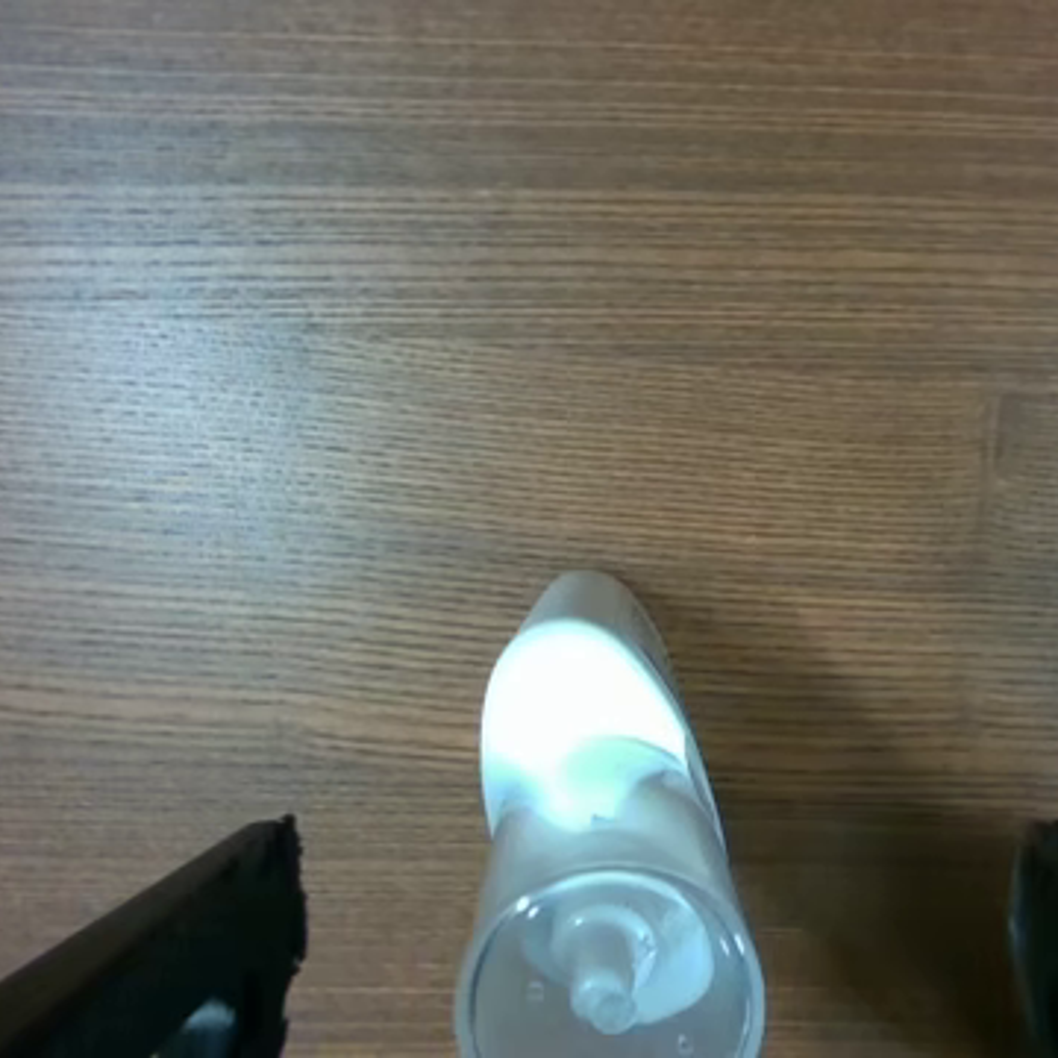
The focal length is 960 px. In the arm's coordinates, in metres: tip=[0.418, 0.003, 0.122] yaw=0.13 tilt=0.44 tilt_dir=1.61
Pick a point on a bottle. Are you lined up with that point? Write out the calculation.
Bottle: at (606, 856)
Going straight down, the gripper lands at: (653, 867)
Gap right in the picture ~ -0.005 m
Gap up in the picture ~ 0.003 m
Picture right, in the arm's axes = (cos(yaw), sin(yaw)) = (cos(0.13), sin(0.13)) = (0.992, 0.130)
Picture up, in the arm's axes = (-sin(yaw), cos(yaw)) = (-0.130, 0.992)
Move = gap right * picture right + gap up * picture up = -0.005 * (0.992, 0.130) + 0.003 * (-0.130, 0.992) = (-0.005, 0.002) m
Goal = tip + move = (0.418, 0.003) + (-0.005, 0.002) = (0.413, 0.005) m
Length of the move = sqrt((-0.005)**2 + 0.002**2) = 0.005 m
Lined up (within 0.02 m)? 0.005 < 0.02, so yes
